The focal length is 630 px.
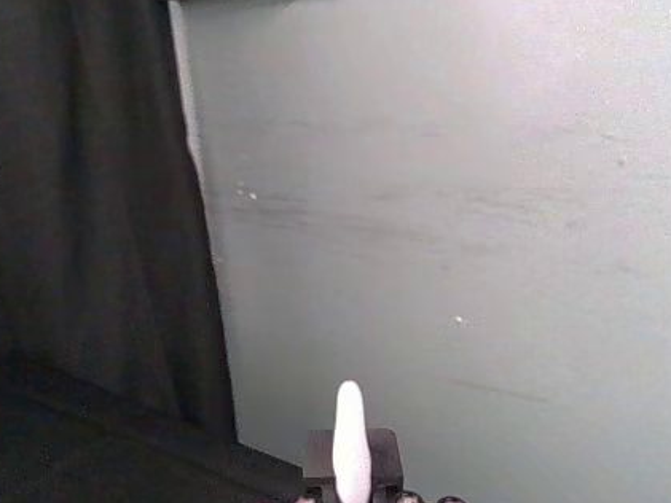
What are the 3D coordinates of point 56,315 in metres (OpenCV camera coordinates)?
(-0.403, 0.093, 0.893)

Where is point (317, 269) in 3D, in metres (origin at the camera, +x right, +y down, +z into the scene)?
(-0.026, 0.025, 0.901)

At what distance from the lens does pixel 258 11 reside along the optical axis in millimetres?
799

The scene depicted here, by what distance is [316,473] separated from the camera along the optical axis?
138mm

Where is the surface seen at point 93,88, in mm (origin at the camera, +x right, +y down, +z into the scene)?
(-333, -224, 834)

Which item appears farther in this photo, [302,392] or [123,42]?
[302,392]

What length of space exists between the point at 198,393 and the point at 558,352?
1.908 ft

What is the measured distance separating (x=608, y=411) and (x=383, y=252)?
324 millimetres

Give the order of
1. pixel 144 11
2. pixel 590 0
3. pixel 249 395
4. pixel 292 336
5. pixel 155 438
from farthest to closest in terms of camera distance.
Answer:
pixel 249 395, pixel 292 336, pixel 144 11, pixel 155 438, pixel 590 0

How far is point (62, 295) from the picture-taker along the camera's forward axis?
34.98 inches

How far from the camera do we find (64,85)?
815 mm

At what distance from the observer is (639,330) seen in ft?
2.29

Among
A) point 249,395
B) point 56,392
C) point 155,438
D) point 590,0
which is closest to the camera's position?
point 590,0

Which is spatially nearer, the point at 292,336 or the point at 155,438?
the point at 155,438

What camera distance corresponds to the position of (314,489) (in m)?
0.14

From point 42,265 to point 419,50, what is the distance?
0.58m

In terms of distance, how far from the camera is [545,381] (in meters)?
0.78

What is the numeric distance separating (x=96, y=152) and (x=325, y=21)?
0.37 metres

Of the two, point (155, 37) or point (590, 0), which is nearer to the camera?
point (590, 0)

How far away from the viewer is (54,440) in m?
0.67

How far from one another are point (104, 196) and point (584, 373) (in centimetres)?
67.3

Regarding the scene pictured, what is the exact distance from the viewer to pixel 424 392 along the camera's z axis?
881mm

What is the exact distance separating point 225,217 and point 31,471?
0.45 m
